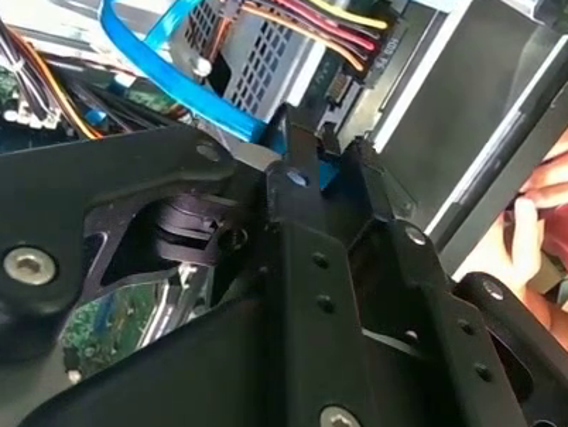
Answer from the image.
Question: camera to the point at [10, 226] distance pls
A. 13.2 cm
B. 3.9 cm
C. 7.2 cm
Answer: C. 7.2 cm

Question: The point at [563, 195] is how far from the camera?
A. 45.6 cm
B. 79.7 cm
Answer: A. 45.6 cm

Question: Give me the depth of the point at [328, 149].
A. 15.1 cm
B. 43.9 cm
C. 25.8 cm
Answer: A. 15.1 cm

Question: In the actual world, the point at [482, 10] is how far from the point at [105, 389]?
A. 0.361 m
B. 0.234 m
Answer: B. 0.234 m

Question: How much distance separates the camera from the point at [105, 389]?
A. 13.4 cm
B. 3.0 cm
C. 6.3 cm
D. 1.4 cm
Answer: C. 6.3 cm

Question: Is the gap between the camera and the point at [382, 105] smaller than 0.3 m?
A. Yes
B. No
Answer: A. Yes

